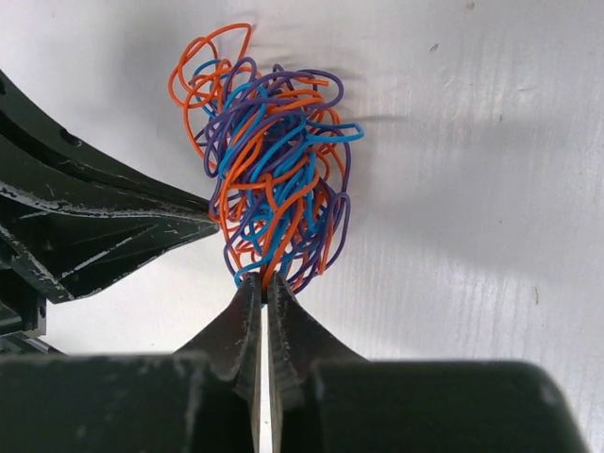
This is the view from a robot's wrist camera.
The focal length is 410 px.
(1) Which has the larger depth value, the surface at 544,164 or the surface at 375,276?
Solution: the surface at 375,276
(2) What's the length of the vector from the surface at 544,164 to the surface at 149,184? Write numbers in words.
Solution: sixteen centimetres
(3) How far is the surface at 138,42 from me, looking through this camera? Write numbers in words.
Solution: twenty-three centimetres
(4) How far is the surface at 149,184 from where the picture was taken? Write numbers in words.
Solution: eighteen centimetres
